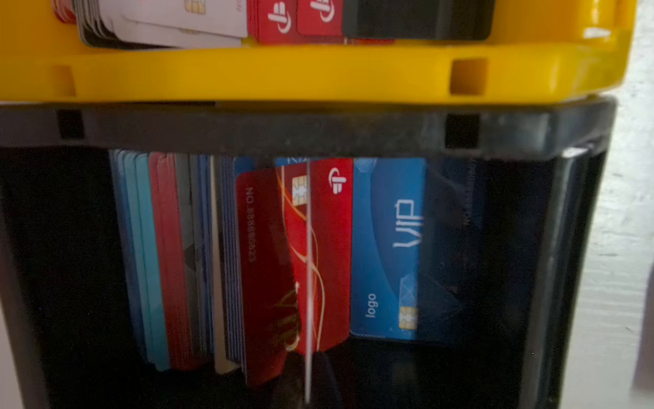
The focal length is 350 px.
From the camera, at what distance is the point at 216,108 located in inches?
3.00

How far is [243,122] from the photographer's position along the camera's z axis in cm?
7.6

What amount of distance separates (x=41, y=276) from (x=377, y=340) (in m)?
0.13

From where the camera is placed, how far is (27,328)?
0.10 meters

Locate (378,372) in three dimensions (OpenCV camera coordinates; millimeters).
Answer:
(21, 65, 155)

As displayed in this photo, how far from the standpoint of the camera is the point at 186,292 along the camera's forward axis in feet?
0.44

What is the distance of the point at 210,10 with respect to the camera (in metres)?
0.12

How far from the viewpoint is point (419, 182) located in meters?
0.15

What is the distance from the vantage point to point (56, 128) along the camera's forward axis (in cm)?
8.1

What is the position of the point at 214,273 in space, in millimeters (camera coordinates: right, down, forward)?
(-41, 23, 127)

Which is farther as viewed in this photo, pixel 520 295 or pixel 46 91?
pixel 520 295

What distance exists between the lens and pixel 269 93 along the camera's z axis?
7.3 cm

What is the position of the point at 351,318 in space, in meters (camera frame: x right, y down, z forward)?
(0.011, 0.049, 0.168)

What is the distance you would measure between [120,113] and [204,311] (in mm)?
80

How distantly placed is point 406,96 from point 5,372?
0.964ft

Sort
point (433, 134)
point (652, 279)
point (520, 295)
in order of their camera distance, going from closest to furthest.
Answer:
point (433, 134) < point (520, 295) < point (652, 279)

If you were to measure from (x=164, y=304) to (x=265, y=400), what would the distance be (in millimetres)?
51

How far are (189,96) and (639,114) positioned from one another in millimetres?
163

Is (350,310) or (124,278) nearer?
(124,278)

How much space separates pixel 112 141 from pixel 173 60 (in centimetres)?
2.5

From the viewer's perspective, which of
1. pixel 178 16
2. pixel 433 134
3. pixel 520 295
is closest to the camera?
pixel 433 134

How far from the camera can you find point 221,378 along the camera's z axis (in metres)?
0.14

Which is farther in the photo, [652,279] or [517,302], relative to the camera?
[652,279]
